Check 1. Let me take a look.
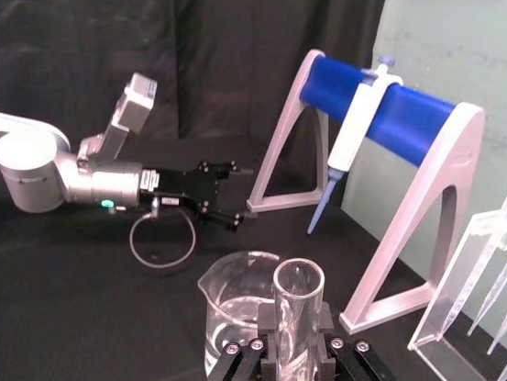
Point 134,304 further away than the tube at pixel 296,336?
Yes
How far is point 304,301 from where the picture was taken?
Around 12.7 centimetres
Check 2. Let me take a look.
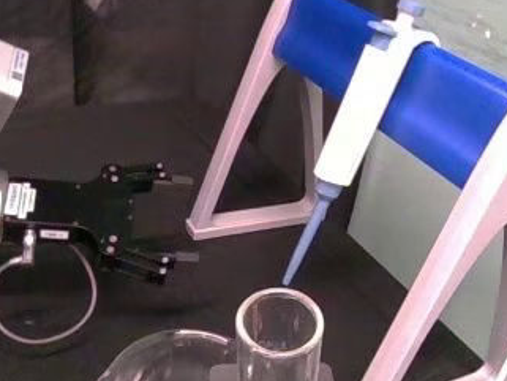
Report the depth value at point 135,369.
Around 36.0 centimetres
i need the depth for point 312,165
Around 68.5 centimetres
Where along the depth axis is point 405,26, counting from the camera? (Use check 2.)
Around 42.4 centimetres
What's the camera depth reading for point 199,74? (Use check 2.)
Around 96.8 centimetres
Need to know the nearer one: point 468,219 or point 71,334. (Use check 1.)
Point 71,334
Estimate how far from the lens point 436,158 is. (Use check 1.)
Around 34.3 centimetres
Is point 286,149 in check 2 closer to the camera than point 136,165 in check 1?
No
